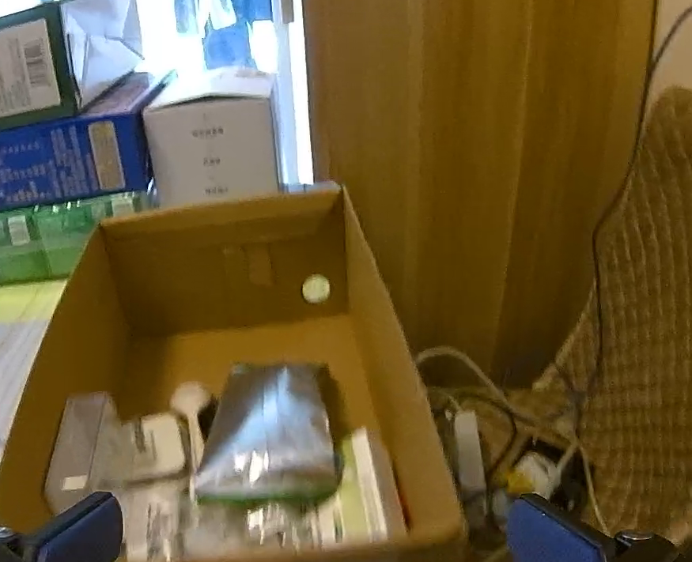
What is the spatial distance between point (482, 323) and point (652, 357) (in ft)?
1.081

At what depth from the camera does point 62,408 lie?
0.334 metres

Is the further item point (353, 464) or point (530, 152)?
point (530, 152)

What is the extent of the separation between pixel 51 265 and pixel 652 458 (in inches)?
30.28

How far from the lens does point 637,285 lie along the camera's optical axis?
735mm

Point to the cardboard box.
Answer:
[421,443]

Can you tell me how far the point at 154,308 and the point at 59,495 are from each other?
25.0 centimetres

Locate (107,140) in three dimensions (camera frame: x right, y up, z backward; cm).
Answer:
(-23.6, 14.7, -55.5)

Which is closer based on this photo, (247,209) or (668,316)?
(247,209)

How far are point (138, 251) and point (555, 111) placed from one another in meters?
0.604

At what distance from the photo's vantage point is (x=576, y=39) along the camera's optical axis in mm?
732

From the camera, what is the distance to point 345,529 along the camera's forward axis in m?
0.306

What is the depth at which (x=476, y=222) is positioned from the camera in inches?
34.31

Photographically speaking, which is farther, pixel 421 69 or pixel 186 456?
pixel 421 69

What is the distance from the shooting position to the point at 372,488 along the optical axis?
317 mm

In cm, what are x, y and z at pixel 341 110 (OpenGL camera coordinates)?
(-0.5, 22.5, -76.0)

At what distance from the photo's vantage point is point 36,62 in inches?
19.74

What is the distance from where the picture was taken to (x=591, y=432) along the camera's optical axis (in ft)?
2.695
